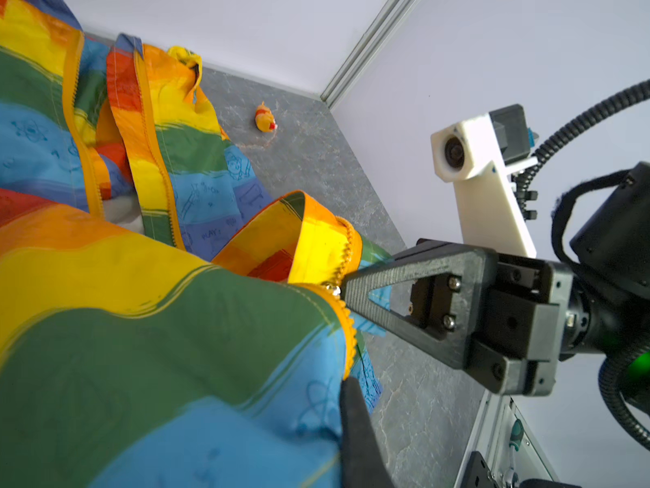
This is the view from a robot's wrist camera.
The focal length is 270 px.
Work out how far the surface at x=418, y=232 is from the surface at x=494, y=214.

I'd say 51.4 cm.

Compare the depth of the surface at x=384, y=225 and the surface at x=354, y=123; which is closer to the camera?

the surface at x=384, y=225

how far away is the surface at x=494, y=214 from the camera in this shot

I'd estimate 13.6 cm.

Answer this for the image: the surface at x=418, y=77 closer to the camera than the surface at x=477, y=18?

no

Report the depth value at the surface at x=418, y=232.

About 63.3 cm from the camera.

For this image, determine the depth of the surface at x=441, y=285.

About 13.5 cm from the camera.

